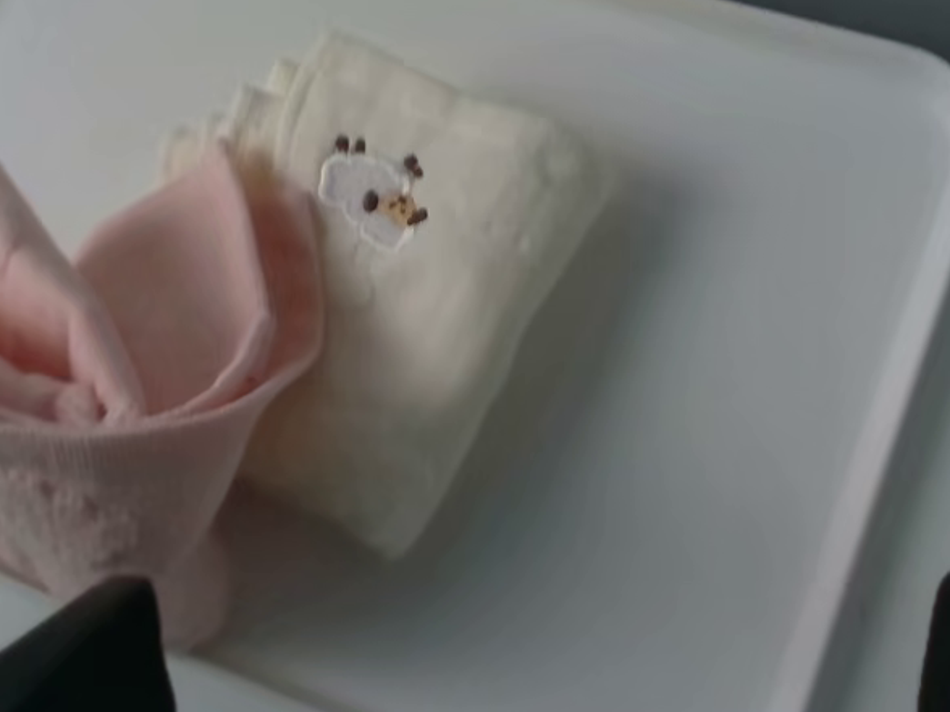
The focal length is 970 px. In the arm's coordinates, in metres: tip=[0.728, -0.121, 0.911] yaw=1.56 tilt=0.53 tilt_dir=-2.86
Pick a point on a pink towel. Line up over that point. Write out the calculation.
Pink towel: pixel (168, 335)
Spot straight below the gripper: (623, 523)
Offset right in the picture ≈ -0.131 m
Offset up in the picture ≈ 0.058 m
Picture right, in the arm's axes = (cos(yaw), sin(yaw)) = (cos(1.56), sin(1.56)) = (0.011, 1.000)
Picture up, in the arm's axes = (-sin(yaw), cos(yaw)) = (-1.000, 0.011)
Move = offset right × picture right + offset up × picture up = -0.131 × (0.011, 1.000) + 0.058 × (-1.000, 0.011) = (-0.059, -0.130) m
New position = tip + move = (0.728, -0.121) + (-0.059, -0.130) = (0.669, -0.251) m
Length of the move = √((-0.059)² + (-0.130)²) = 0.143 m
Lined up already (within 0.02 m)? 0.143 ≥ 0.02, so no
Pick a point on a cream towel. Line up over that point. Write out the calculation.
Cream towel: pixel (458, 286)
Spot straight below the gripper: (623, 523)
Offset right in the picture ≈ -0.047 m
Offset up in the picture ≈ 0.072 m
Picture right, in the arm's axes = (cos(yaw), sin(yaw)) = (cos(1.56), sin(1.56)) = (0.011, 1.000)
Picture up, in the arm's axes = (-sin(yaw), cos(yaw)) = (-1.000, 0.011)
Move = offset right × picture right + offset up × picture up = -0.047 × (0.011, 1.000) + 0.072 × (-1.000, 0.011) = (-0.073, -0.046) m
New position = tip + move = (0.728, -0.121) + (-0.073, -0.046) = (0.655, -0.167) m
Length of the move = √((-0.073)² + (-0.046)²) = 0.086 m
Lined up already (within 0.02 m)? 0.086 ≥ 0.02, so no
